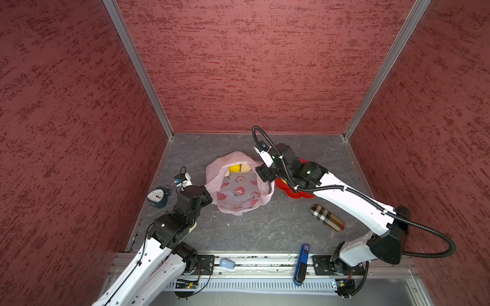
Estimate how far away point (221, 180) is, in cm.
81.2
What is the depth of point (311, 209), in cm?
88.5
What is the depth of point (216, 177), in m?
0.801
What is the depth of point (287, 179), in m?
0.572
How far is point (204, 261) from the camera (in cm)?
76.2
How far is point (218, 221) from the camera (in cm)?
87.2
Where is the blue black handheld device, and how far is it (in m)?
(305, 248), 0.767 m
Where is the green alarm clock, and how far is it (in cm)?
(157, 196), 89.9 cm
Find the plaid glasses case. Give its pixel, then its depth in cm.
(333, 221), 84.2 cm
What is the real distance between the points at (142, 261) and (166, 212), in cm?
13.8
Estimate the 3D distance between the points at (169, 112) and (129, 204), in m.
0.567
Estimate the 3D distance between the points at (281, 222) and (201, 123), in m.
0.771
